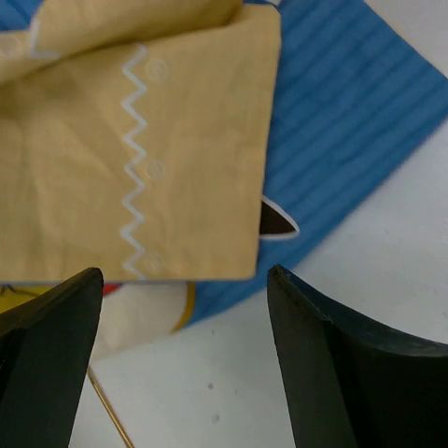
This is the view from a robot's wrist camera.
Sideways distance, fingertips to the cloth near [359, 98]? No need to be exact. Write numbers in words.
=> Right ten centimetres.
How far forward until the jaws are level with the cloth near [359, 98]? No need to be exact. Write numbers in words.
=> Eleven centimetres.
